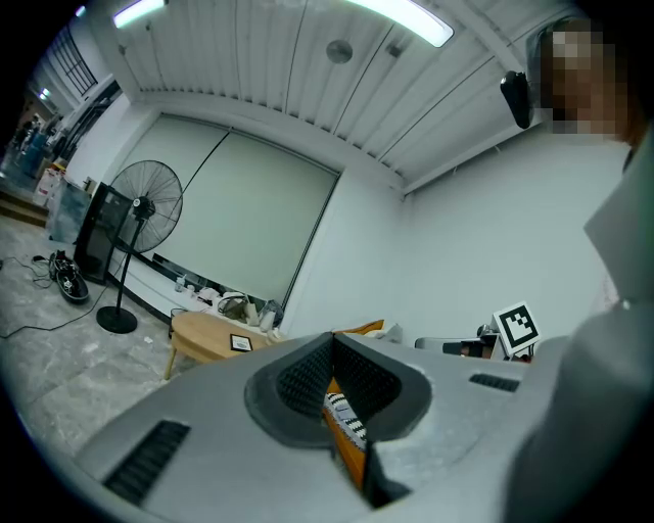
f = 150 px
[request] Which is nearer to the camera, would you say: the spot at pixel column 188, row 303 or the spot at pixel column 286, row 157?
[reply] the spot at pixel column 188, row 303
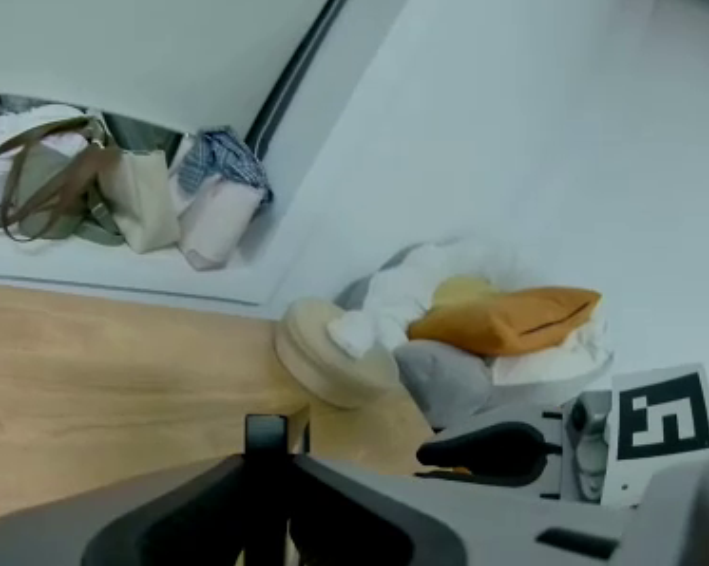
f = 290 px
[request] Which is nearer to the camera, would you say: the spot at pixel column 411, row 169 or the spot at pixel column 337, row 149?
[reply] the spot at pixel column 337, row 149
